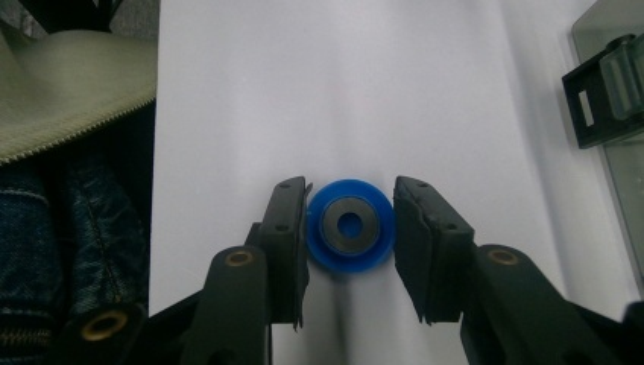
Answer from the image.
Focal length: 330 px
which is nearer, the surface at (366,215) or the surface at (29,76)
The surface at (366,215).

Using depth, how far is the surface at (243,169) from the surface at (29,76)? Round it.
It's about 7 in.

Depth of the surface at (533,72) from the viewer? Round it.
It's roughly 5 in from the lens.

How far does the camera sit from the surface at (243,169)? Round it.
5 in.

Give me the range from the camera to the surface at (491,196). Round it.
Its depth is about 4 in.

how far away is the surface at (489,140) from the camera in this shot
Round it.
I'd say 5 in.

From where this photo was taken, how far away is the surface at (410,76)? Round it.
5 in from the camera.

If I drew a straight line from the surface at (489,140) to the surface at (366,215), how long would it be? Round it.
Roughly 2 in.

